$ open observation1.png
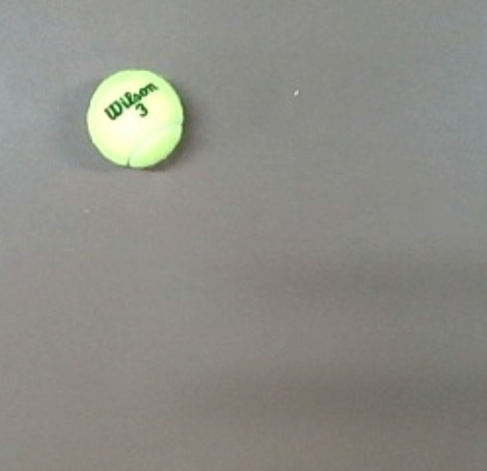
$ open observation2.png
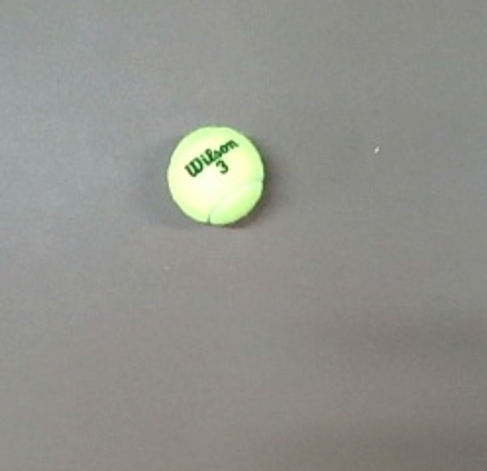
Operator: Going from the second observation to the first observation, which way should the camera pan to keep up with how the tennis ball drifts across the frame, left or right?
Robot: left
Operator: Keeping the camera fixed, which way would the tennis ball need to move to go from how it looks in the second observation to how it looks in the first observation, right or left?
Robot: left
